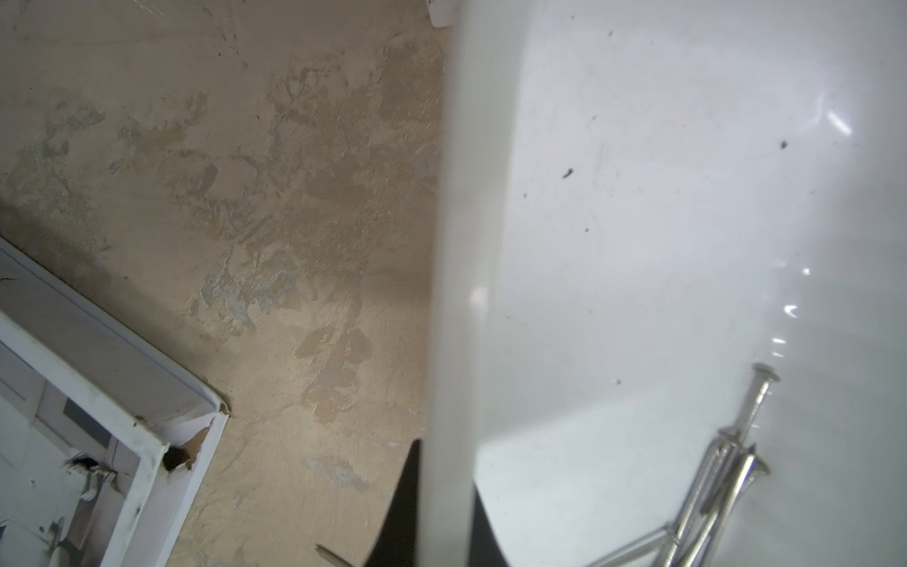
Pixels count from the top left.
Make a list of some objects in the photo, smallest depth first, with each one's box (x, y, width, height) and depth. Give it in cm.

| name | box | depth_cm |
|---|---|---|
| silver metal bolt | [732, 363, 48, 81] | 12.9 |
| silver metal bolt | [700, 446, 58, 121] | 13.5 |
| silver metal bolt | [653, 437, 72, 130] | 13.9 |
| white metal frame | [0, 238, 229, 329] | 15.7 |

